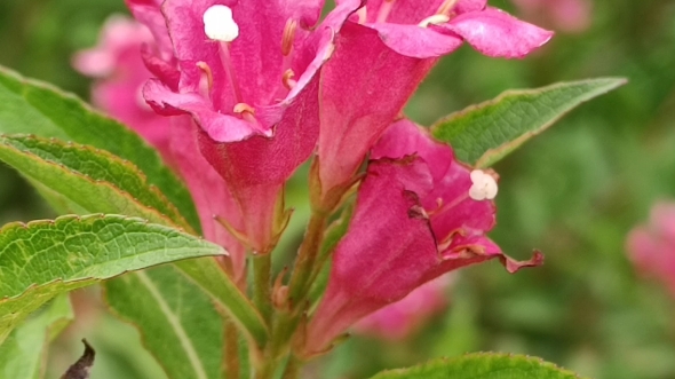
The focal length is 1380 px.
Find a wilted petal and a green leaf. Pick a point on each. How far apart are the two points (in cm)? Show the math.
Wilted petal: at (404, 230), depth ≈ 15.2 cm
Green leaf: at (514, 119), depth ≈ 16.7 cm
Offset across the image ≈ 1.9 cm
Depth offset = 16.7 - 15.2 = 1.5 cm
Distance = √(offset across the image² + depth offset²) = √(1.9² + 1.5²) = 2.4 cm
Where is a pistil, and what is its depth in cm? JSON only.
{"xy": [223, 38], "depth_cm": 14.3}
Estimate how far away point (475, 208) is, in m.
0.158
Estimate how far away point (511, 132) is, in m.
0.167
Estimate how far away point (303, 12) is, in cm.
14.6
